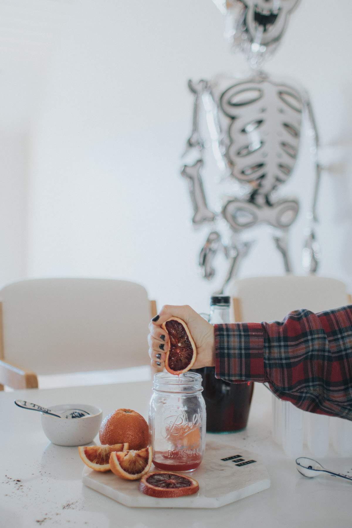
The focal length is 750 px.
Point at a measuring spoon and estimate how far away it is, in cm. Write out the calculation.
Pixel: (49, 411)
Endpoints: (15, 403), (89, 415)
Apparent size = sqrt((89 - 15)^2 + (415 - 403)^2) = 75 px
Real size ≈ 11.7 cm
Distance from the camera = focal length * real size / apparent size = 750 * 11.7 / 75 = 117.0 cm
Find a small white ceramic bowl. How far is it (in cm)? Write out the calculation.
Pixel: (72, 425)
Endpoints: (42, 430), (101, 421)
Apparent size = sqrt((101 - 42)^2 + (430 - 421)^2) = 60 px
Real size ≈ 8.7 cm
Distance from the camera = focal length * real size / apparent size = 750 * 8.7 / 60 = 108.7 cm
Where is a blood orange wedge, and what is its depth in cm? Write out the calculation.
Pixel: (167, 485)
Endpoints: (139, 483), (198, 486)
Apparent size = sqrt((198 - 139)^2 + (486 - 483)^2) = 59 px
Real size ≈ 7.5 cm
Distance from the camera = focal length * real size / apparent size = 750 * 7.5 / 59 = 95.3 cm
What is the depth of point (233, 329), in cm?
117.5
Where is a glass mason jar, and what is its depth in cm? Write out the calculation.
Pixel: (177, 421)
Endpoints: (177, 376), (177, 470)
Apparent size = 470 - 376 = 94 px
Real size ≈ 13.0 cm
Distance from the camera = focal length * real size / apparent size = 750 * 13.0 / 94 = 103.7 cm
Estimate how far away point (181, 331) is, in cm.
113.2
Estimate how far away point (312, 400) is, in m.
1.136
